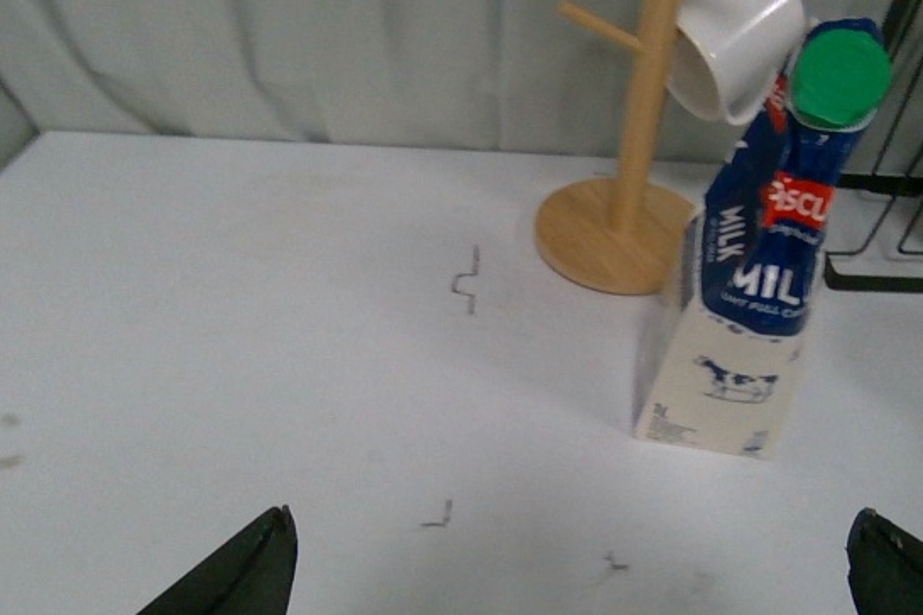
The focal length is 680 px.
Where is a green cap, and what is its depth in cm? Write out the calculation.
Pixel: (842, 70)
Opposite edges: (841, 29), (841, 127)
Apparent size = 127 - 29 = 98 px
Physical size ≈ 3.2 cm
Distance from the camera = focal length · physical size / apparent size = 680 · 3.2 / 98 = 22.2 cm
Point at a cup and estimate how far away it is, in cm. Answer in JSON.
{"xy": [741, 22], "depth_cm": 36.6}
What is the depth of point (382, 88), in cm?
51.3
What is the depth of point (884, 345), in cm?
42.0
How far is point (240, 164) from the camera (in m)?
0.554
